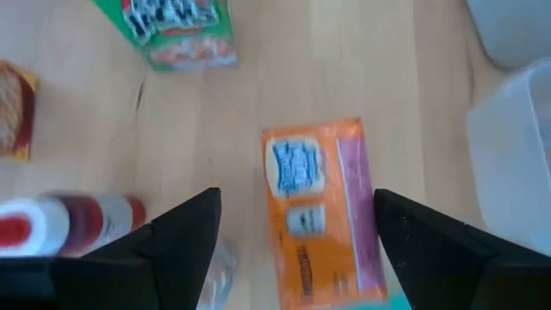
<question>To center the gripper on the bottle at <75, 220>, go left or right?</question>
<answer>left</answer>
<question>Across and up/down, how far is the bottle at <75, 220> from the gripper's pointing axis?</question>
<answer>11.1 centimeters to the left / 2.6 centimeters down</answer>
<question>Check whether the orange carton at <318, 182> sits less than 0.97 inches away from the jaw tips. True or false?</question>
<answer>true</answer>
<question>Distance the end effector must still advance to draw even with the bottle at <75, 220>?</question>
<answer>2.4 centimeters</answer>
